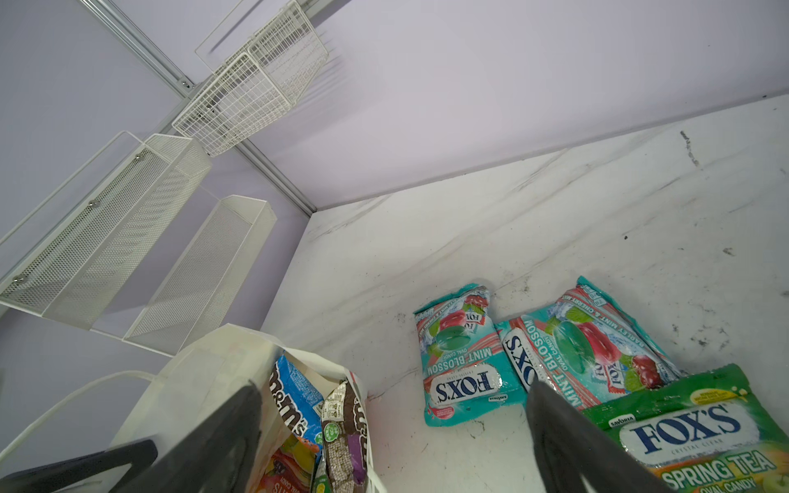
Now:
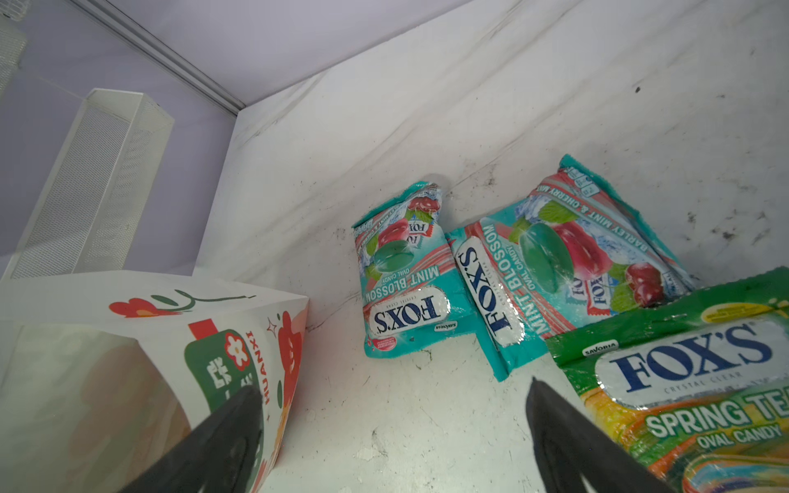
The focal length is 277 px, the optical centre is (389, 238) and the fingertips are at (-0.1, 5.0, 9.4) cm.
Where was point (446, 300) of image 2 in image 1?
[498, 376]
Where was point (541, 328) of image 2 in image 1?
[575, 401]
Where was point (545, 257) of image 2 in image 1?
[573, 346]
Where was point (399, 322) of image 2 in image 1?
[458, 392]
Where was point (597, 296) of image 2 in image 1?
[614, 378]
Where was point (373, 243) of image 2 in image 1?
[435, 326]
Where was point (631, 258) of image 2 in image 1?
[633, 351]
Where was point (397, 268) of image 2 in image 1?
[456, 348]
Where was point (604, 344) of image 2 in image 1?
[624, 417]
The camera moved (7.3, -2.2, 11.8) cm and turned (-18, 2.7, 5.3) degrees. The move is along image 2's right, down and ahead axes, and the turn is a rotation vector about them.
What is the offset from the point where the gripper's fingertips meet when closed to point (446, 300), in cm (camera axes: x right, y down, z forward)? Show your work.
In image 1: (498, 376)
Lens distortion: small
Corrected for the turn = (498, 376) rotated by (18, -2.7, -5.3) degrees = (481, 269)
Parallax in x = 481 - 446 = 35 px
Pixels from centre = 481 - 389 = 92 px
Depth = (focal length * move right - pixels from centre * move ahead) / parallax = (277 * 7.3 - 92 * 11.8) / 35 = (2022.1 - 1085.6) / 35 = 936.5 / 35 = 26.8 cm
Right of the camera ≈ 5.5 cm
Down from the camera ≈ 5.6 cm
Offset = (right, down, depth) - fingertips = (5.5, 5.6, 26.8) - (-0.1, 5.0, 9.4) = (5.6, 0.6, 17.4) cm
Would closing now pinch that exact spot? no
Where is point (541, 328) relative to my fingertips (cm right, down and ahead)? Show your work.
In image 1: (575, 401)
Lens distortion: small, but non-square pixels can throw off triangulation
Depth ≈ 21.9 cm
Right of the camera ≈ 12.0 cm
Down from the camera ≈ 6.7 cm
Offset = (right, down, depth) - fingertips = (12.0, 6.7, 21.9) - (-0.1, 5.0, 9.4) = (12.1, 1.7, 12.5) cm
Would closing now pinch that exact spot? no
